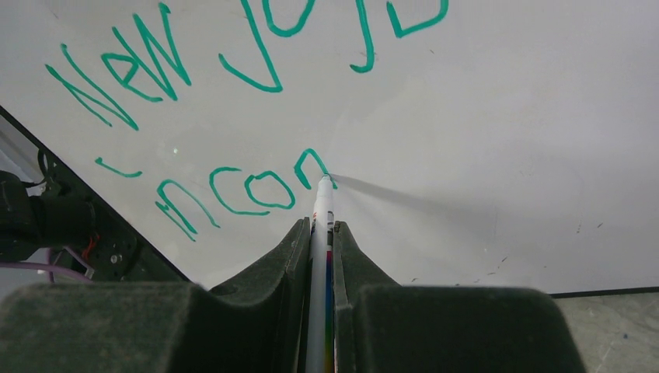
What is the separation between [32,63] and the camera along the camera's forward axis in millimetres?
175

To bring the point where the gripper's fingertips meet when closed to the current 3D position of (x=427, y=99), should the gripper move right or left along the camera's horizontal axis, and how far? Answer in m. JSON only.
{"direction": "right", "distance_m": 0.049}

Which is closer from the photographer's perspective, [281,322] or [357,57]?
[281,322]

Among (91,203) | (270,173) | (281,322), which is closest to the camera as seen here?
(281,322)

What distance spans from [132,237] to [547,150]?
43.6cm

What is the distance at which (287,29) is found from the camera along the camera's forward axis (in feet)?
0.483

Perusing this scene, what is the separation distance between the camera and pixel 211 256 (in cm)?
27.0

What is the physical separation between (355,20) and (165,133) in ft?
0.414

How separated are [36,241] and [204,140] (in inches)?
12.31

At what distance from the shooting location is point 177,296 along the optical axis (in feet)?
0.109

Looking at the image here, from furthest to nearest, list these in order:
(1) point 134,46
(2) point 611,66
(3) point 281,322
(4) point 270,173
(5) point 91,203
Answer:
(5) point 91,203
(4) point 270,173
(1) point 134,46
(2) point 611,66
(3) point 281,322

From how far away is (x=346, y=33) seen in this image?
0.476ft

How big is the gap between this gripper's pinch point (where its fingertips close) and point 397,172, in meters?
0.063

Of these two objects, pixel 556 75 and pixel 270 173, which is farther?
pixel 270 173

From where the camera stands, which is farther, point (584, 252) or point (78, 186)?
point (78, 186)

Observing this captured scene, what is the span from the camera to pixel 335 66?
15.5 centimetres

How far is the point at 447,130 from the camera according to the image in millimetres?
168

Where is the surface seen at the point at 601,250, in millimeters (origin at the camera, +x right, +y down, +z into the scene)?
(165, 41, 207)

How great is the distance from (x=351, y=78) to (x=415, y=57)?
3.0 cm

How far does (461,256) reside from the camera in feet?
0.747

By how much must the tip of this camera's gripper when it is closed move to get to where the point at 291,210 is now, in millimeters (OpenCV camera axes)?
(-24, -2, 73)

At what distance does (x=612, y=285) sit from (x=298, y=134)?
0.233 metres

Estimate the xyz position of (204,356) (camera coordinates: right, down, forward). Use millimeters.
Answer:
(-15, 20, 39)

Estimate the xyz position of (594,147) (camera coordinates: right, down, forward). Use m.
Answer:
(0.126, -0.019, 0.163)

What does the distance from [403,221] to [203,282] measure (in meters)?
0.194

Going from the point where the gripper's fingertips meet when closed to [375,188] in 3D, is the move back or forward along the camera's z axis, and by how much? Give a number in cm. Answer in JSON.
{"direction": "forward", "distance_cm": 5.1}

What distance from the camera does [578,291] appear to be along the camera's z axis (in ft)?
0.776
